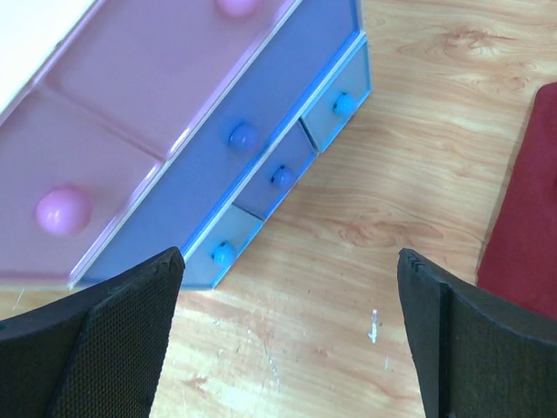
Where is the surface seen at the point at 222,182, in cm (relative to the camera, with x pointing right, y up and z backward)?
(-3.4, 1.7, -24.6)

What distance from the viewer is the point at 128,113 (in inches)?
6.57

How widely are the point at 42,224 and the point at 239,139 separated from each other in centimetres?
10.6

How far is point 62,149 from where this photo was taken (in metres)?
0.156

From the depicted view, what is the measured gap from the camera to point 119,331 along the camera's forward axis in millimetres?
101

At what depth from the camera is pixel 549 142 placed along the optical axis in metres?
0.272

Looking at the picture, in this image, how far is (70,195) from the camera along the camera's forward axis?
0.167 meters

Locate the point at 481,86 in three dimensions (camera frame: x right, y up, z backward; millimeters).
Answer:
(172, 104, -318)

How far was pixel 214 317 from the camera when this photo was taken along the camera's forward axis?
1.123 ft

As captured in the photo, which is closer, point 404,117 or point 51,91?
point 51,91

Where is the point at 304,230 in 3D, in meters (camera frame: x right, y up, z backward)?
(0.023, -0.018, -0.336)

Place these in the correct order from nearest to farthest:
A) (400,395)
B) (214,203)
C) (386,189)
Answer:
1. (214,203)
2. (400,395)
3. (386,189)

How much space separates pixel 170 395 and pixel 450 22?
0.408 metres

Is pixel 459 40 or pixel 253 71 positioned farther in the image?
pixel 459 40

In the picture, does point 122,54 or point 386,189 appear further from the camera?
point 386,189

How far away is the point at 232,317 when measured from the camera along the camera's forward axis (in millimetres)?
338

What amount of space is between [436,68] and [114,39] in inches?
11.00

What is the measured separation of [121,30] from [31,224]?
8.7cm

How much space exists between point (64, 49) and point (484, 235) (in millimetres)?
292

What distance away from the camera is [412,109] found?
1.084 ft

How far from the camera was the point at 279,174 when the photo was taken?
293 millimetres

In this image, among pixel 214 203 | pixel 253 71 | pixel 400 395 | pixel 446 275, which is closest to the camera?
pixel 446 275
